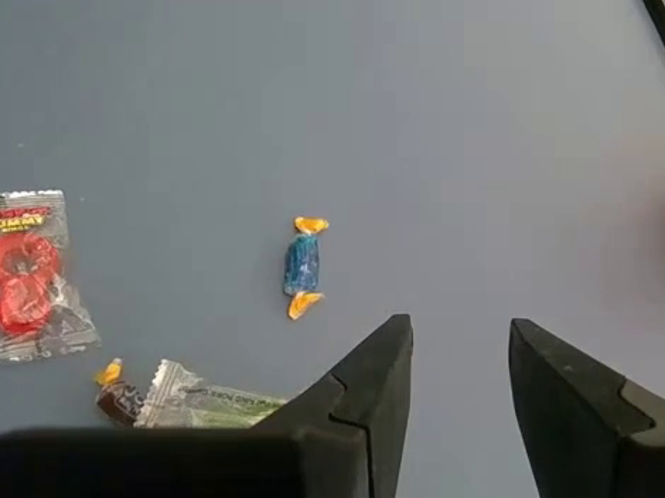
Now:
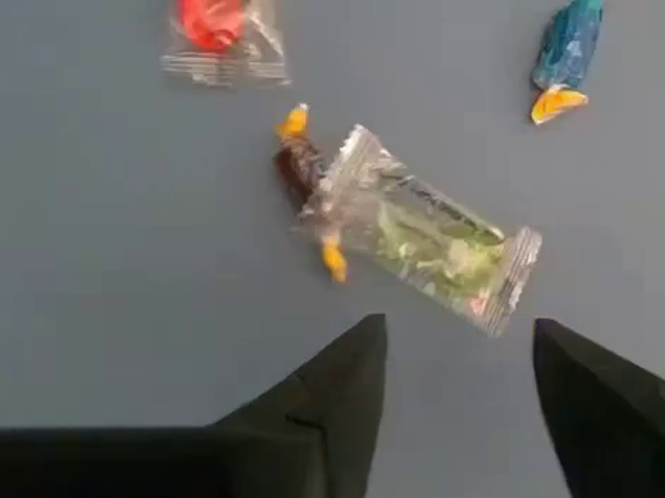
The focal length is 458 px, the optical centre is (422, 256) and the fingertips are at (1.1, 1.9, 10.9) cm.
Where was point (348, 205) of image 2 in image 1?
[166, 419]
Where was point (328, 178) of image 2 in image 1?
[147, 405]
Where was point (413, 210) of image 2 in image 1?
[217, 408]
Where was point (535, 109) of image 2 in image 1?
[291, 310]
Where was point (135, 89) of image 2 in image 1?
out of view
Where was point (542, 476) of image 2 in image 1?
out of view
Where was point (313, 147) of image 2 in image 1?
[130, 386]
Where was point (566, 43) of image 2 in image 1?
[299, 266]
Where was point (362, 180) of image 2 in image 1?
[174, 398]
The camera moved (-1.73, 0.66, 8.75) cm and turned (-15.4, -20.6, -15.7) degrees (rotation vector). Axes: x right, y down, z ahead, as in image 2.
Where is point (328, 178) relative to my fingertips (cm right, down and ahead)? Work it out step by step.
Match in image 1: (147, 405)
Lens distortion: small
Without the rotation = (147, 405) rotated by (15.4, 20.6, 15.7) degrees = (333, 220)
Parallax in y = 220 − 178 = 42 px
Pixels from centre = 220 − 256 = -36 px
Depth = (focal length × move down − pixels from centre × move ahead) ÷ parallax = (458 × 0.66 − (-36) × 8.75) ÷ 42 = (302.28 − (-315)) ÷ 42 = 617.28 ÷ 42 = 14.7 cm
Right of the camera = (x − centre x) × depth ÷ focal length = (328 − 422) × 14.7 ÷ 458 = -3.0 cm
Down from the camera = (y − centre y) × depth ÷ focal length = (178 − 256) × 14.7 ÷ 458 = -2.5 cm
Offset = (right, down, depth) − fingertips = (-3.0, -2.5, 14.7) − (1.1, 1.9, 10.9) = (-4.1, -4.4, 3.8) cm
If I closed now, would that point be between the fingertips? no
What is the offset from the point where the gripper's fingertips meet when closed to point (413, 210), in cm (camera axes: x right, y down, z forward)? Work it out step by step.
Match in image 1: (217, 408)
Lens distortion: small
Without the rotation = (217, 408) rotated by (15.4, 20.6, 15.7) degrees = (384, 240)
Parallax in y = 240 − 210 = 30 px
Pixels from centre = 240 − 256 = -16 px
Depth = (focal length × move down − pixels from centre × move ahead) ÷ parallax = (458 × 0.66 − (-16) × 8.75) ÷ 30 = (302.28 − (-140)) ÷ 30 = 442.28 ÷ 30 = 14.7 cm
Right of the camera = (x − centre x) × depth ÷ focal length = (413 − 422) × 14.7 ÷ 458 = -0.3 cm
Down from the camera = (y − centre y) × depth ÷ focal length = (210 − 256) × 14.7 ÷ 458 = -1.5 cm
Offset = (right, down, depth) − fingertips = (-0.3, -1.5, 14.7) − (1.1, 1.9, 10.9) = (-1.4, -3.4, 3.8) cm
If I closed now, would that point be between the fingertips? no
